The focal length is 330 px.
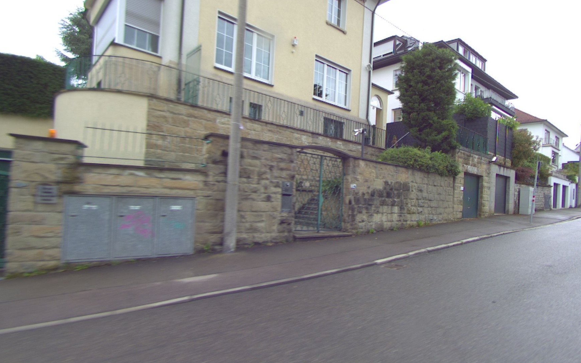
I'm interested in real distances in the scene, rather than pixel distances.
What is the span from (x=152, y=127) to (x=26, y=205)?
424cm

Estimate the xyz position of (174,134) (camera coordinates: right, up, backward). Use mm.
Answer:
(-3519, 1350, -10058)

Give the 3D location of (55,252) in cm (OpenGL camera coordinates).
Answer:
(-434, -126, -609)

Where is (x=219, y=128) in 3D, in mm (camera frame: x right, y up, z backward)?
(-2348, 1701, -11046)

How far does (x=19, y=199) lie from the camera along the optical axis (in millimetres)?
5839

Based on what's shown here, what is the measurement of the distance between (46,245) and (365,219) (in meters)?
8.42

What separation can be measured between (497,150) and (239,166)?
1762 cm

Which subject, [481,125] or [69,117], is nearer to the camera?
[69,117]

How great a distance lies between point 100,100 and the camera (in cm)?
922

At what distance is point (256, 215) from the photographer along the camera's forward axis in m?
8.23

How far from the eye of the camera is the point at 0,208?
21.2 feet

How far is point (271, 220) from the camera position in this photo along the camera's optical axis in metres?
8.46

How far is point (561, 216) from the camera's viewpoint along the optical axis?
18645 millimetres

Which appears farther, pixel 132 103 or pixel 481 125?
pixel 481 125

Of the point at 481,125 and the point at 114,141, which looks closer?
the point at 114,141

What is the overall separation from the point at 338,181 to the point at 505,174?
1507 cm

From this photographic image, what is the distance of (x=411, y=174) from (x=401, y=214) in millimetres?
1596

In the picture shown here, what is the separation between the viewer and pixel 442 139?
14.9 meters

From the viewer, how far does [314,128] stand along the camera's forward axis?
626 inches

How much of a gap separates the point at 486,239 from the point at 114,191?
10.1 m

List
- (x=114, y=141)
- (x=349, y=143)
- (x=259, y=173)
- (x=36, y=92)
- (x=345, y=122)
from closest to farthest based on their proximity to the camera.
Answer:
(x=259, y=173) < (x=114, y=141) < (x=36, y=92) < (x=349, y=143) < (x=345, y=122)

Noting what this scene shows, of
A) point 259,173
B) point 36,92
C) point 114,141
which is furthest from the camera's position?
point 36,92

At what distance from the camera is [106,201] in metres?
6.51
